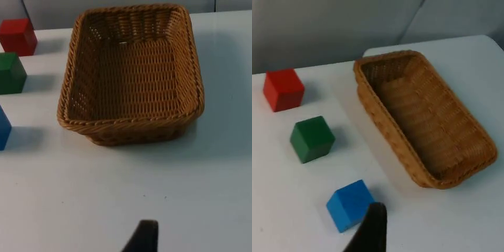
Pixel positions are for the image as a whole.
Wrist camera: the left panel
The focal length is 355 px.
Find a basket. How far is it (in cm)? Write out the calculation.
Pixel: (132, 132)
Edges: (63, 80), (200, 69)
Span in the image = √((200 − 63)² + (80 − 69)²) = 137 px
Physical span ≈ 19.5 cm
Depth = focal length × physical span / span in the image = 355 × 19.5 / 137 = 50.5 cm
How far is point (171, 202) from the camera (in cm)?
44.7
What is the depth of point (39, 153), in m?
0.512
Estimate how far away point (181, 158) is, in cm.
49.2
